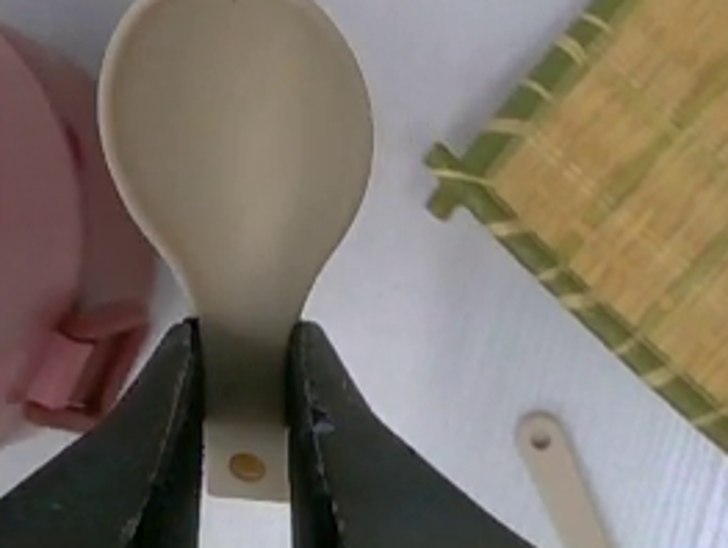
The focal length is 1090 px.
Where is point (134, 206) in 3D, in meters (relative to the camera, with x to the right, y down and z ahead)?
(-0.030, -0.009, 0.138)

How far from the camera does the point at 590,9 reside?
1.132 feet

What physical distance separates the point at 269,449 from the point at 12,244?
0.331 ft

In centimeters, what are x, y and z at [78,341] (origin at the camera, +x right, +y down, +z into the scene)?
(-7.1, 1.7, 26.6)

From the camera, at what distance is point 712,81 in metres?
0.346

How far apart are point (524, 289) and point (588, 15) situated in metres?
0.090

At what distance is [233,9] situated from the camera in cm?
12.8

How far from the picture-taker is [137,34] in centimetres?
12.7

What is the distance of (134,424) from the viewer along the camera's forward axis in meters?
0.103

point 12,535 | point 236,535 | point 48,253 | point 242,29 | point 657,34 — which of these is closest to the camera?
point 12,535

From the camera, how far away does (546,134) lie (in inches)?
13.53

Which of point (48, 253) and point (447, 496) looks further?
point (48, 253)

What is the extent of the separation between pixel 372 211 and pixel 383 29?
0.061 metres

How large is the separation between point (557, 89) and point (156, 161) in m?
0.230

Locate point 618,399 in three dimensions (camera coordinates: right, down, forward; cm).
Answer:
(8.0, 3.9, 35.8)

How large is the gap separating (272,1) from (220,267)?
0.035 metres

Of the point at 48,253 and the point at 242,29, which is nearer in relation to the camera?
the point at 242,29

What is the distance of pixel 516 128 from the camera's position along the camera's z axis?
1.118 feet

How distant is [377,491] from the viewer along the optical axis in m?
0.090

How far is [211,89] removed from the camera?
13.3 centimetres

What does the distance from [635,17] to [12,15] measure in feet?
0.699

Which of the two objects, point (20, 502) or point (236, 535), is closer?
point (20, 502)

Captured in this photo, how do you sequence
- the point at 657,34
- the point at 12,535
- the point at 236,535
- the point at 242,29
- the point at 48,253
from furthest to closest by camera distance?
the point at 236,535 > the point at 657,34 > the point at 48,253 > the point at 242,29 > the point at 12,535
